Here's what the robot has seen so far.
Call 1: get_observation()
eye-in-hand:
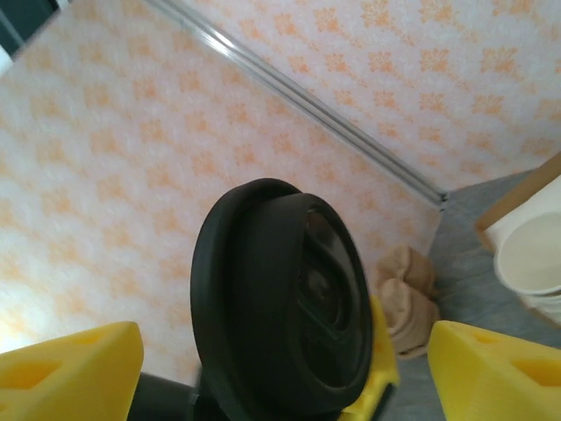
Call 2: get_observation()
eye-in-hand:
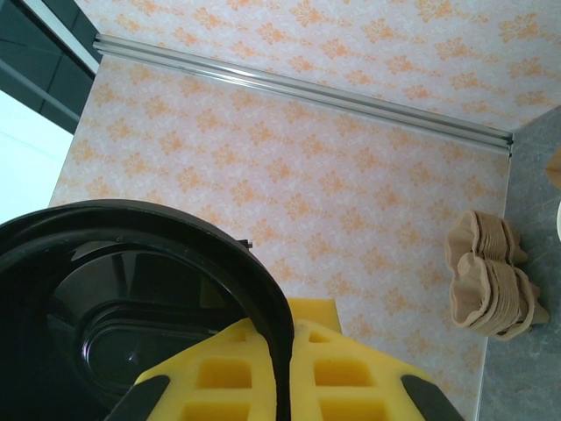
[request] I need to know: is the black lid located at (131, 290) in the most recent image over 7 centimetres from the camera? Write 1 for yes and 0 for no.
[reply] 1
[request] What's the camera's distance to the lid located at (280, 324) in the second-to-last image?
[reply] 8.5 centimetres
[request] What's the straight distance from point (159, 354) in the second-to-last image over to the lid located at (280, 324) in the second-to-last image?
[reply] 66.0 centimetres
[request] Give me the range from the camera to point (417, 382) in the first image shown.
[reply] 59.7 centimetres
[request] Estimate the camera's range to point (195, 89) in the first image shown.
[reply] 74.8 centimetres
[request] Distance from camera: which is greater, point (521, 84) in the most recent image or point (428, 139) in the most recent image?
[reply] point (428, 139) in the most recent image
